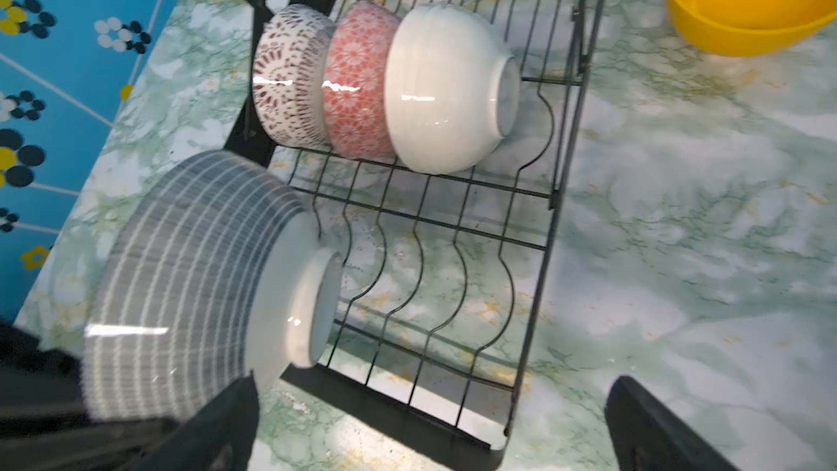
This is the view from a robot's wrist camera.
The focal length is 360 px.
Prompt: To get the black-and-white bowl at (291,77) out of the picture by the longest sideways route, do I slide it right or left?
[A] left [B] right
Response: [B] right

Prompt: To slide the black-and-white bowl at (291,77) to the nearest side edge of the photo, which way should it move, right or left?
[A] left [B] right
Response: [A] left

